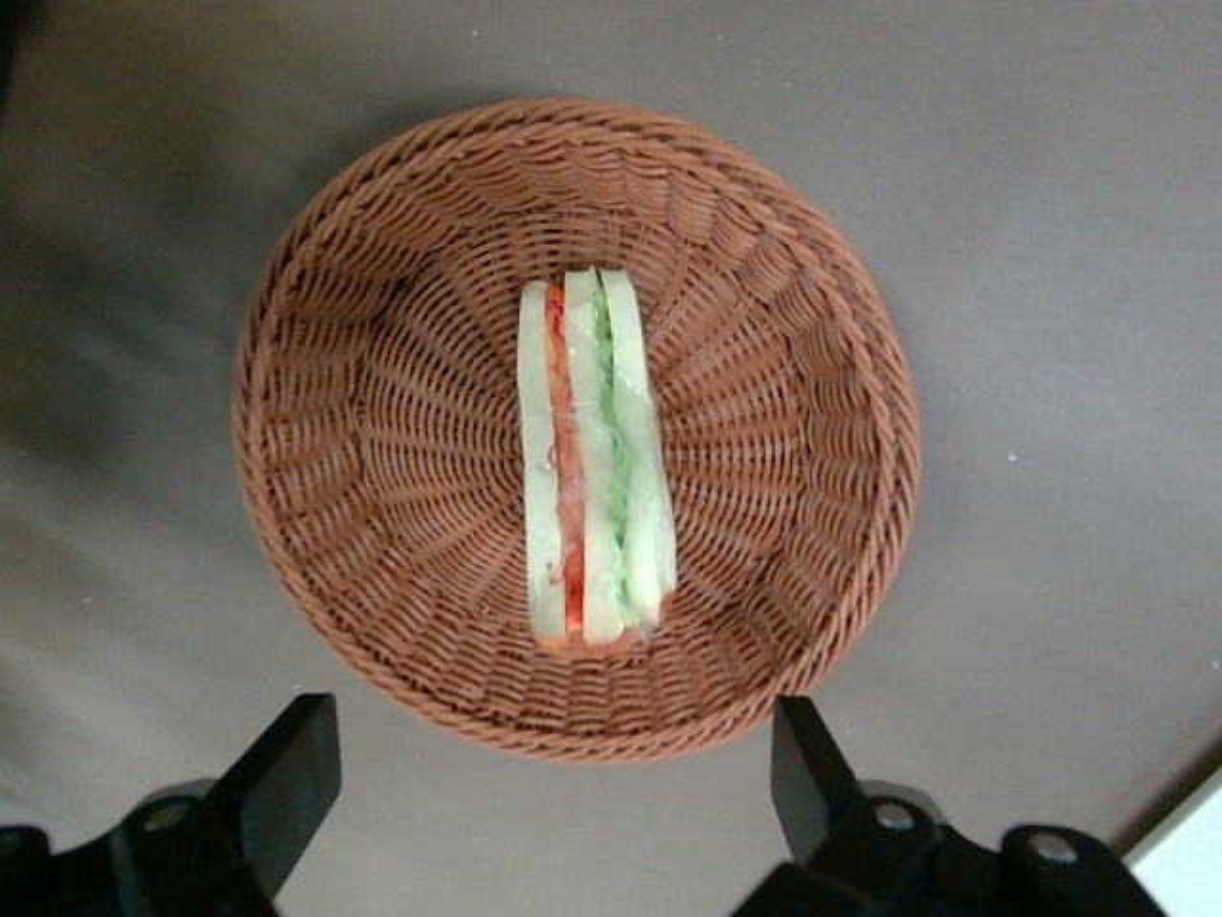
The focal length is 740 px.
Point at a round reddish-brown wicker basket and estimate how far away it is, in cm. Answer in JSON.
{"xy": [363, 342], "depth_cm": 34.7}
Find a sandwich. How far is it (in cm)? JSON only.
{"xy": [594, 465], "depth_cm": 26.6}
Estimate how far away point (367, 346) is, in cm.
34.9
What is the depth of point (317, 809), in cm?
14.0
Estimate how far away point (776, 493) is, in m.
0.34
